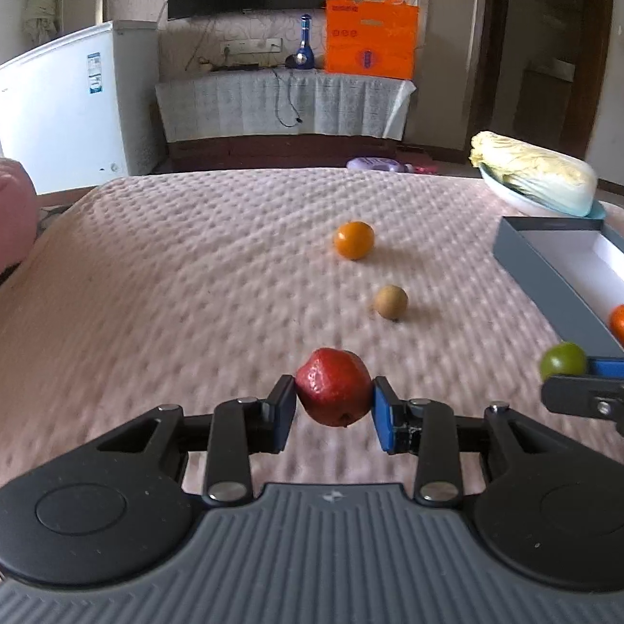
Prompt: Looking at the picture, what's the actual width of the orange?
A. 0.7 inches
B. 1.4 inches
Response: B. 1.4 inches

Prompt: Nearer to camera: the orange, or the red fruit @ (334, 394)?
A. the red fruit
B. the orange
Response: A. the red fruit

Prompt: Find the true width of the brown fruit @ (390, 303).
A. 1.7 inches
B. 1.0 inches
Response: B. 1.0 inches

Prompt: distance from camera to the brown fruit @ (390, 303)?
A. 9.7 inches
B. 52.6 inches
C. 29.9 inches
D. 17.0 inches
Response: A. 9.7 inches

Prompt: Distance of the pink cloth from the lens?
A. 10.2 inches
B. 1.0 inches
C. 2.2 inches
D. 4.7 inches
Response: A. 10.2 inches

